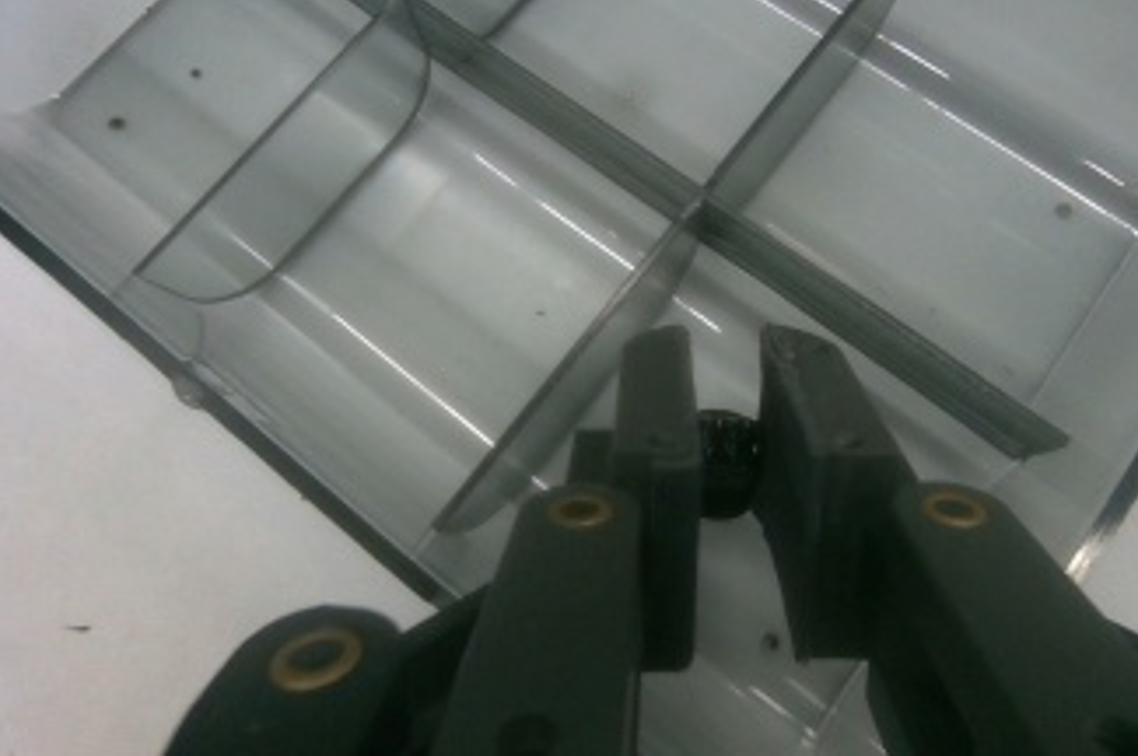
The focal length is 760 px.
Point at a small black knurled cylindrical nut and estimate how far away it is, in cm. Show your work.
Location: (726, 432)
Opposite edges: (728, 414), (728, 516)
Apparent span = 516 − 414 = 102 px
Actual span ≈ 1.3 cm
Distance = focal length × actual span / apparent span = 760 × 1.3 / 102 = 9.7 cm
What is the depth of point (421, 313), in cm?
13.3
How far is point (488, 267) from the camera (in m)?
0.134
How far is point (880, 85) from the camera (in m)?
0.140
